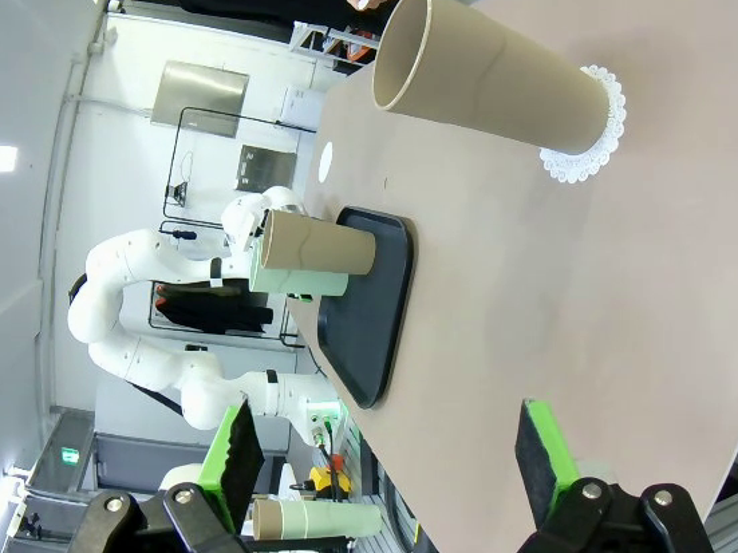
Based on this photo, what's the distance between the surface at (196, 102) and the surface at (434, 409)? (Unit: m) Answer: 4.22 m
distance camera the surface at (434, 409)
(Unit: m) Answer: 0.50 m
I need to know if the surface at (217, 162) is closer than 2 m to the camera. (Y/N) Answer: N
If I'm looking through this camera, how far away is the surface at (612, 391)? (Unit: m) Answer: 0.28 m
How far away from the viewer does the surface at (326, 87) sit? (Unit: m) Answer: 4.35 m
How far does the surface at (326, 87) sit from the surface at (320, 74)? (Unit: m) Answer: 0.14 m
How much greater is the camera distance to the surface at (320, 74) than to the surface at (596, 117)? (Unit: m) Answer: 4.01 m
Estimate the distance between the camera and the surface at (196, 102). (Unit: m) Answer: 4.00 m
